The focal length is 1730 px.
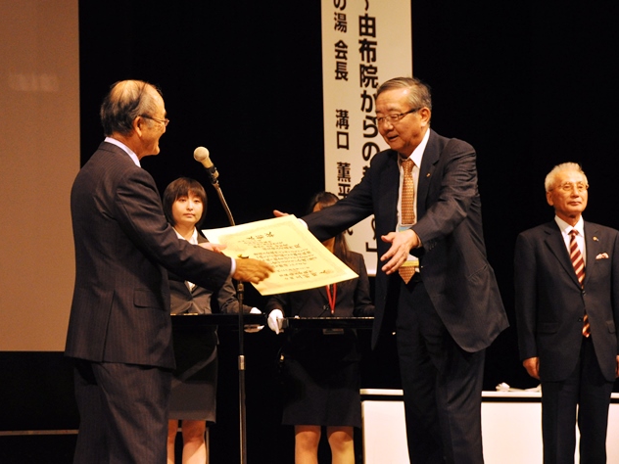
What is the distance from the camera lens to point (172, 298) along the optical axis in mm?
8758

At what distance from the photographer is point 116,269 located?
18.6ft

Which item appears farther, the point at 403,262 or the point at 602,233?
the point at 602,233

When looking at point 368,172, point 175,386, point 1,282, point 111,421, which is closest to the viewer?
point 111,421

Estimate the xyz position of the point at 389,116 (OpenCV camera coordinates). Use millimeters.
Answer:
(296, -426, 6398)

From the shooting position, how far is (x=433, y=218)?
5.88m

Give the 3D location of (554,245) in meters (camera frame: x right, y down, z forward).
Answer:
(1.36, 0.07, 9.57)

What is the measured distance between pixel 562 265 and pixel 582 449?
3.42ft

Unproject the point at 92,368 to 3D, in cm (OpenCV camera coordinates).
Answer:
(-71, 45, 569)

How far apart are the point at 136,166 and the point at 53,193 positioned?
203 inches

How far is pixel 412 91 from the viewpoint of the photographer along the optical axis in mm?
6422

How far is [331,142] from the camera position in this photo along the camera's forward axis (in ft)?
35.8

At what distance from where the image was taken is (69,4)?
11.0m

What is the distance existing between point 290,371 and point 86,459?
3.28 meters

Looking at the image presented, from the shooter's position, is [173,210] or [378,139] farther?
[378,139]

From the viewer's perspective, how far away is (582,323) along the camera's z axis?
363 inches

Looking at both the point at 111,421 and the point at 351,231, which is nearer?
the point at 111,421

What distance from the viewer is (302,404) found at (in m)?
8.74

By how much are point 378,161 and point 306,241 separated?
0.59 m

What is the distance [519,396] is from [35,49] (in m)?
3.74

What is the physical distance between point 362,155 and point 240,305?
4357 mm

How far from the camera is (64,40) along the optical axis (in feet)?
36.0

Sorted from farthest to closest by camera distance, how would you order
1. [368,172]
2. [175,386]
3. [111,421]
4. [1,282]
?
[1,282] → [175,386] → [368,172] → [111,421]
